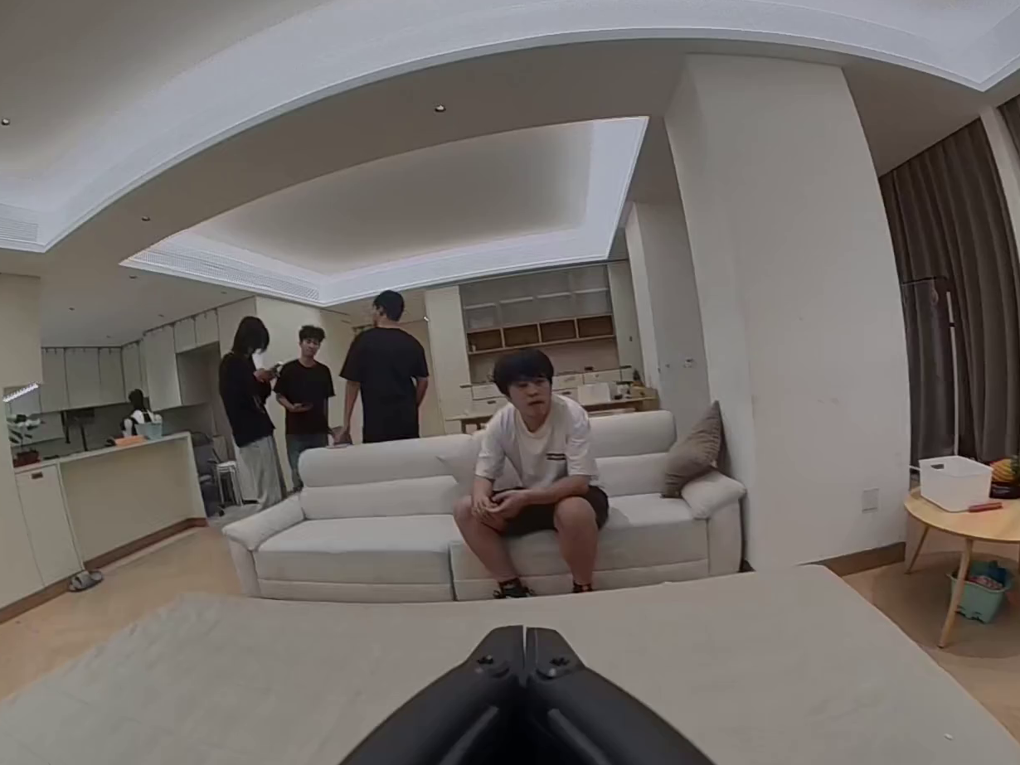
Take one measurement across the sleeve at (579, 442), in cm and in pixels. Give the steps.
Real size ~ 28.0 cm
Opposite edges: (576, 405), (582, 475)
Apparent size = sqrt((582 - 576)**2 + (475 - 405)**2) = 70 px
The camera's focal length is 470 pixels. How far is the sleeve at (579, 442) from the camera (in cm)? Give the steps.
Distance from the camera = focal length * real size / apparent size = 470 * 28.0 / 70 = 188.0 cm
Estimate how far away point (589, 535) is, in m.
1.726
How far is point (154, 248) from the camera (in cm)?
296.4
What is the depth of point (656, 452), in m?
2.519
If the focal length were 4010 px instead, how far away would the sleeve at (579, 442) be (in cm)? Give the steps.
Distance from the camera = focal length * real size / apparent size = 4010 * 28.0 / 70 = 1604.0 cm
